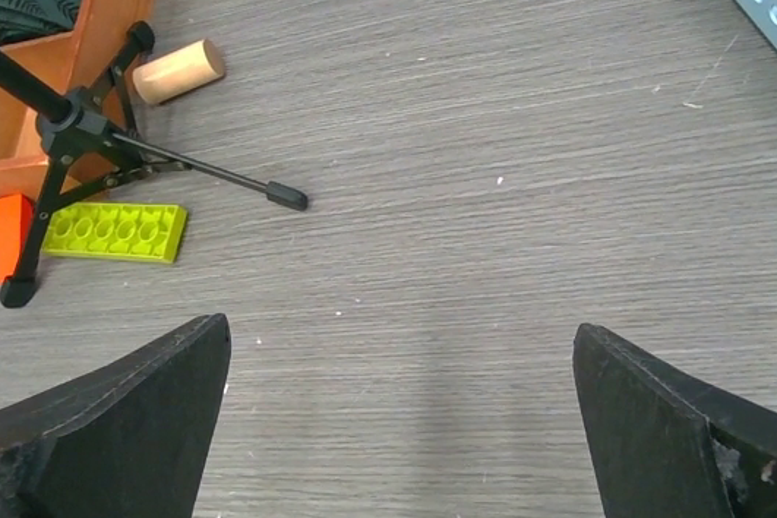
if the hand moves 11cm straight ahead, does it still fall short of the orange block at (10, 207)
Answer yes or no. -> Yes
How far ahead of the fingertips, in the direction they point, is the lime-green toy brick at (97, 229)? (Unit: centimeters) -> 17.0cm
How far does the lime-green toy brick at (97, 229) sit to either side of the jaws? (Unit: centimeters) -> 18.1cm left
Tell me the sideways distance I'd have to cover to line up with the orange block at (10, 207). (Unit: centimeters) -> 24.3cm left
